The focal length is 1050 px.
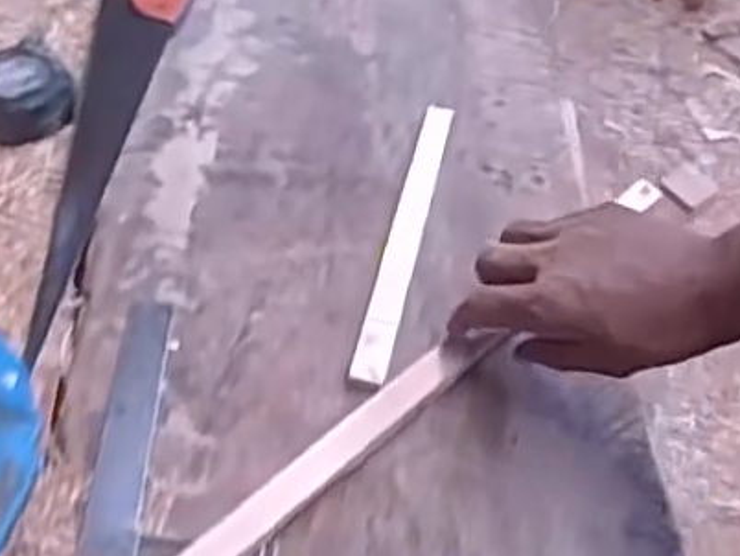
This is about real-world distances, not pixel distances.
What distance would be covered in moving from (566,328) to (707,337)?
7.3 centimetres

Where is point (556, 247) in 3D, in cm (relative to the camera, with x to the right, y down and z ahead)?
(10.6, -1.8, 61.3)

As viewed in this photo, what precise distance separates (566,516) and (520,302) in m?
0.128

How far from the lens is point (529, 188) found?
31.79 inches

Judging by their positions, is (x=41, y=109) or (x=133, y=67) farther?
(x=133, y=67)

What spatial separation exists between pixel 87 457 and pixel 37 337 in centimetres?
10.6

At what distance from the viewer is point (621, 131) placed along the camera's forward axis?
6.368 feet

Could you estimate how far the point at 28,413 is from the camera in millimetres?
615

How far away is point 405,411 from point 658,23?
1704 mm

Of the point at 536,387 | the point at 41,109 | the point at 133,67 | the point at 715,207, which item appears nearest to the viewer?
the point at 536,387

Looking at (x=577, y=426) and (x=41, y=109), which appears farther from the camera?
(x=41, y=109)

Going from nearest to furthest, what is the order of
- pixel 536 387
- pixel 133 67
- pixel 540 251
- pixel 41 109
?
pixel 540 251 → pixel 536 387 → pixel 41 109 → pixel 133 67

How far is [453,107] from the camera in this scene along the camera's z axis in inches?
33.35

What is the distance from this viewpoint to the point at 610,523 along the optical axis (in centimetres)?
63.2

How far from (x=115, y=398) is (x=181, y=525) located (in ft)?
0.313

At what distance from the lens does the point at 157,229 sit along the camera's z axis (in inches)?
28.35

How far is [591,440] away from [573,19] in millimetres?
1567

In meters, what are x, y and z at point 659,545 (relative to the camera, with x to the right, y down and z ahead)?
(0.163, 0.151, 0.626)

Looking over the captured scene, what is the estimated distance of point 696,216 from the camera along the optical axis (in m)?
1.830

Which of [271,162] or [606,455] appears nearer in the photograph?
[606,455]

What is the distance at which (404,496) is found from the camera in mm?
622

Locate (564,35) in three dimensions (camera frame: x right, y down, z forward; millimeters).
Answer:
(372, -465, 2034)

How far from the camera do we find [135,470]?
609 mm
